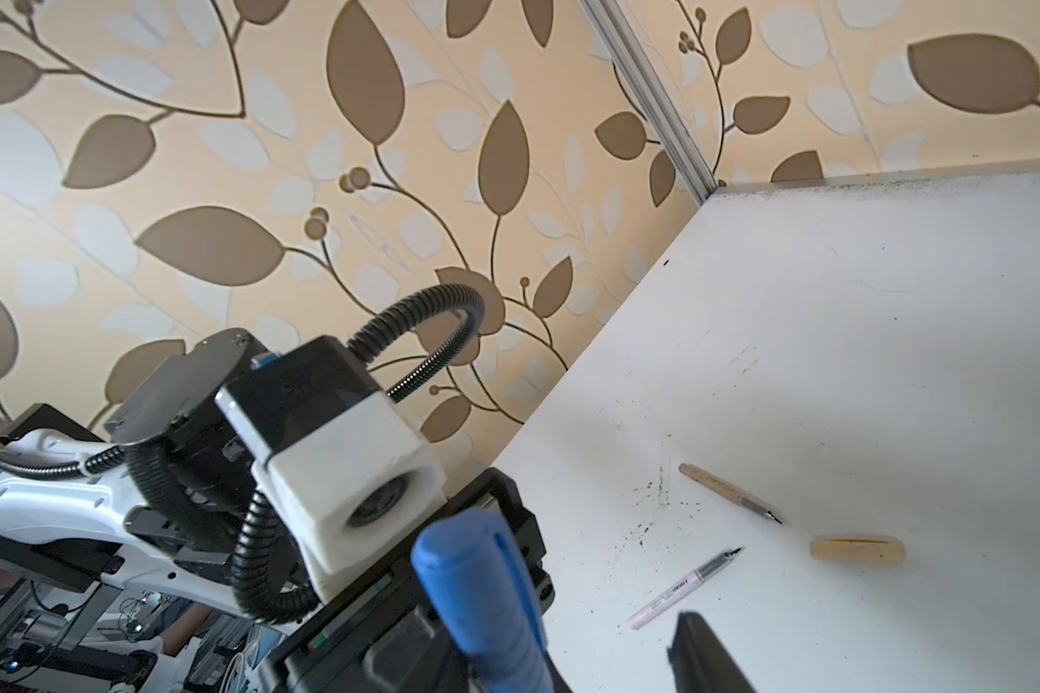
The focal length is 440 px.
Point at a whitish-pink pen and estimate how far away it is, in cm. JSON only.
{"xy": [712, 566], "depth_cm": 38.9}
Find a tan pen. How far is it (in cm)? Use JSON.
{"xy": [699, 475], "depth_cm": 45.4}
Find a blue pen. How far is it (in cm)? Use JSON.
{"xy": [470, 566], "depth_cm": 7.1}
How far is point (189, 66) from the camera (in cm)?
52.7
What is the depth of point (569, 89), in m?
0.711
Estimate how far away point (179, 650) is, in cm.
115.3
